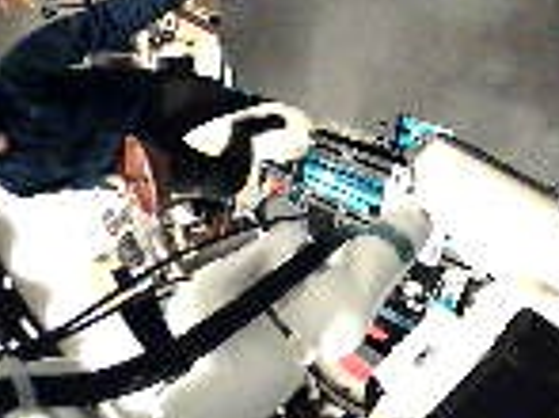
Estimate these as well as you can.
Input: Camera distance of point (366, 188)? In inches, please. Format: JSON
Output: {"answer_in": 24.2}
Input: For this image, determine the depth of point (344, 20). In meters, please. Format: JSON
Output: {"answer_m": 0.407}
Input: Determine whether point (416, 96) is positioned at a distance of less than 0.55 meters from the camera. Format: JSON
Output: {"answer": true}
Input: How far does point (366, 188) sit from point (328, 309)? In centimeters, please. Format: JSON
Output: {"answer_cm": 35.5}
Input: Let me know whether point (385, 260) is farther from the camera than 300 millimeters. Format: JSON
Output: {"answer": true}
